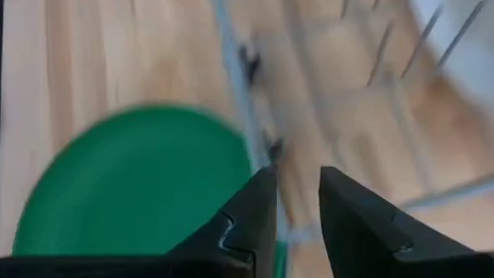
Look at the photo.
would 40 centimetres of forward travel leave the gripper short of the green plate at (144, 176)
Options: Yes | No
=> No
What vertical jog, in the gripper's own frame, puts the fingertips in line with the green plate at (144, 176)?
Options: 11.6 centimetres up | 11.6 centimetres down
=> 11.6 centimetres down
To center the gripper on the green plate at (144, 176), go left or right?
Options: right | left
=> left
